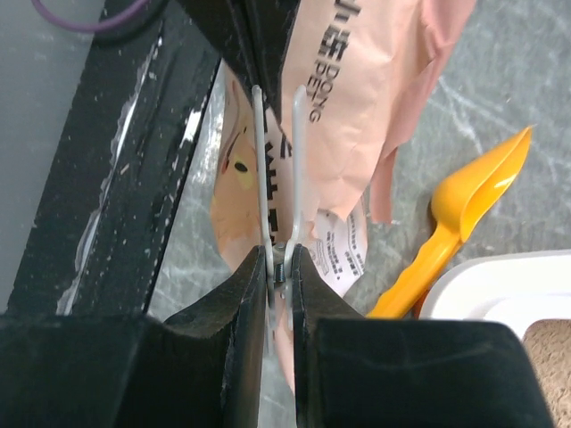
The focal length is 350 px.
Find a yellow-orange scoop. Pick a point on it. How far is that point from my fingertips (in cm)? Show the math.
Where the fingertips would meet: at (279, 255), depth ≈ 14.9 cm
Yellow-orange scoop: at (467, 193), depth ≈ 29.8 cm
Forward = object depth − fingertip depth = 29.8 − 14.9 = 14.9 cm
Right of the fingertips ≈ 15.5 cm
Down from the fingertips ≈ -3.4 cm
Total distance = √(forward² + right² + down²) = √(14.9² + 15.5² + (-3.4)²) = 21.8 cm
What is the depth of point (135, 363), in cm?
3.5
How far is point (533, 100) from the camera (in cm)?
37.2
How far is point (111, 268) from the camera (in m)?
0.319
